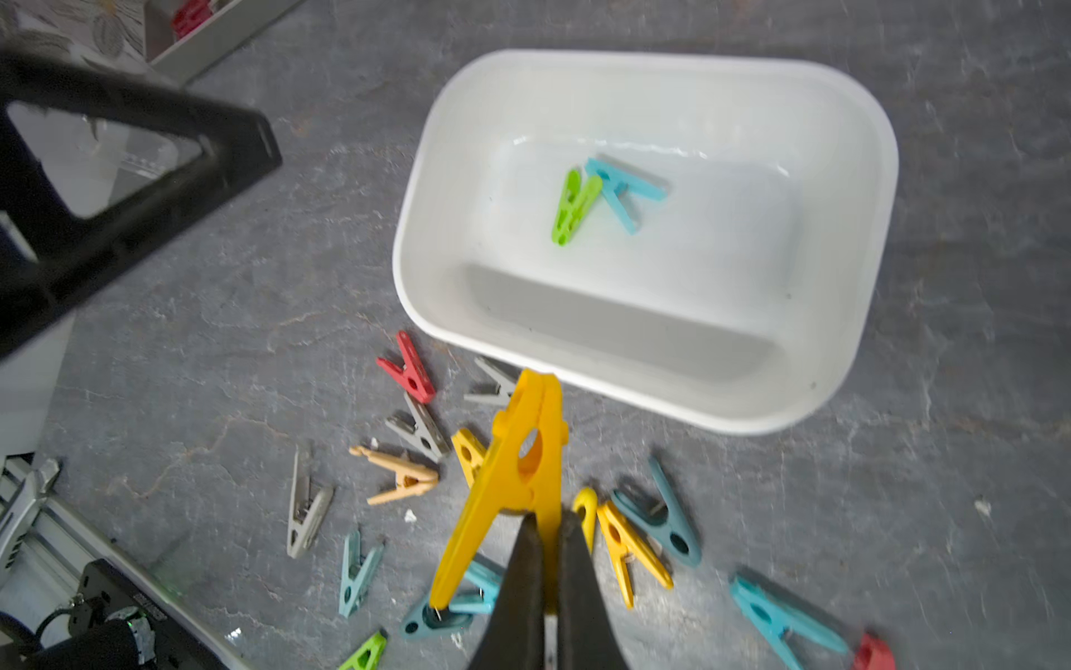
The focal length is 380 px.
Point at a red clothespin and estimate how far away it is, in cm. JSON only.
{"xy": [410, 375], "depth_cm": 28.5}
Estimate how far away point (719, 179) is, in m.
0.238
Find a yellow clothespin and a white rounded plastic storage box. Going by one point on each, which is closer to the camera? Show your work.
Yellow clothespin: pixel (519, 482), depth ≈ 8.3 cm
White rounded plastic storage box: pixel (704, 317), depth ≈ 23.3 cm
Depths: 8.3 < 23.3
Closer: yellow clothespin
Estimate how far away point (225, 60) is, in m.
0.420
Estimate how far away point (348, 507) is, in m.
0.307
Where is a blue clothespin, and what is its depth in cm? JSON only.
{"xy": [771, 615], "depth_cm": 20.2}
